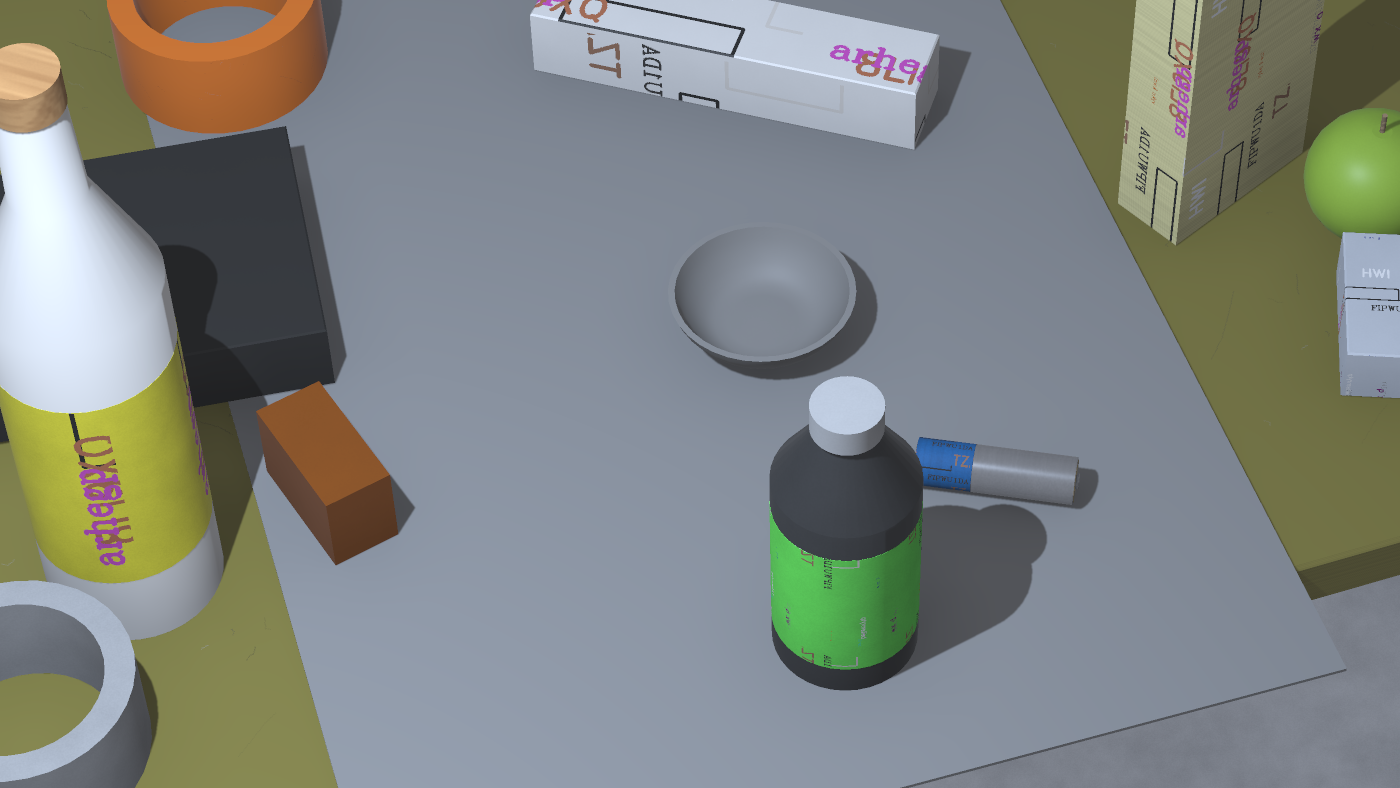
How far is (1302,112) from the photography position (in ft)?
5.54

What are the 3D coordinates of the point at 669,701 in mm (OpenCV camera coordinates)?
(-13, 128, 1515)

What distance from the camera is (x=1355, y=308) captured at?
1611 millimetres

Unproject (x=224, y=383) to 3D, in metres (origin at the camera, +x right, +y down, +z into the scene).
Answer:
(-0.212, -0.005, 1.617)

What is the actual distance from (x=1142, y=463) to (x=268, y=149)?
0.43 meters

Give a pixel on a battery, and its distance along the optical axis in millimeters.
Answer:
(998, 470), 1567 millimeters

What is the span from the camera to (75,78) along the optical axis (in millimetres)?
1767

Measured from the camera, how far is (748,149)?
67.79 inches

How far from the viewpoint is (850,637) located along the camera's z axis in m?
1.49

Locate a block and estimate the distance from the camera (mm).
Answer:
[327,472], 1546 mm

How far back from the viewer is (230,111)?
5.667ft

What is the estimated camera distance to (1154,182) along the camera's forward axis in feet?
5.45

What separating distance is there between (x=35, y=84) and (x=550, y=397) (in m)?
0.36

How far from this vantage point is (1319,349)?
163.4cm

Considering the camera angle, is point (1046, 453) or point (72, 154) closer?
point (72, 154)

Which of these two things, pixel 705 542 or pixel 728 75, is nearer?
pixel 705 542

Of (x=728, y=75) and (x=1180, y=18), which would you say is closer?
(x=1180, y=18)

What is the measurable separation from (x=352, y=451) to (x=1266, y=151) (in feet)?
1.49

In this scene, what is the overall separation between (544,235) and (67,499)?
1.006 feet
